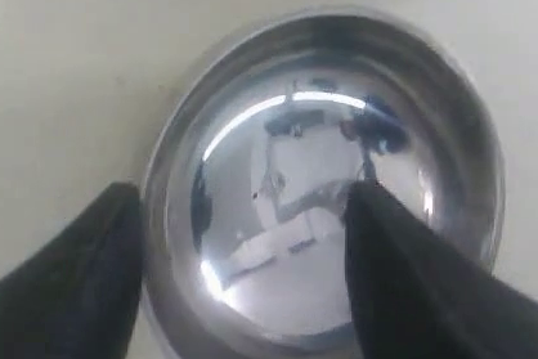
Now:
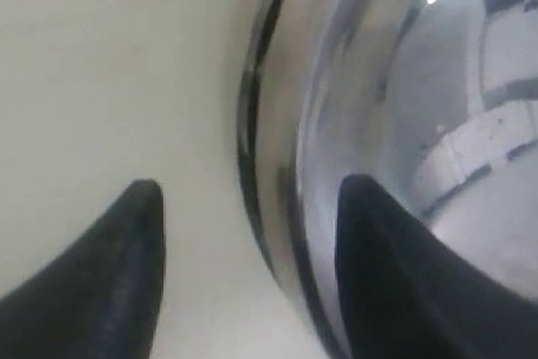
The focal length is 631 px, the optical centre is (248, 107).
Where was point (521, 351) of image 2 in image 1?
on the gripper
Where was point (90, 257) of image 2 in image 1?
on the gripper
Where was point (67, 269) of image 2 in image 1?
on the gripper
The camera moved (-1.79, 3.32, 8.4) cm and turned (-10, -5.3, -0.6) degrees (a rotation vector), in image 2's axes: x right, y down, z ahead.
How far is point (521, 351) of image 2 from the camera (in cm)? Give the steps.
Same point in image 1: it moves with the camera, so can't triangulate
Estimated depth ~ 6.8 cm
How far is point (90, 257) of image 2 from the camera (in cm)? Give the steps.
Same point in image 1: it moves with the camera, so can't triangulate
Estimated depth ~ 9.4 cm
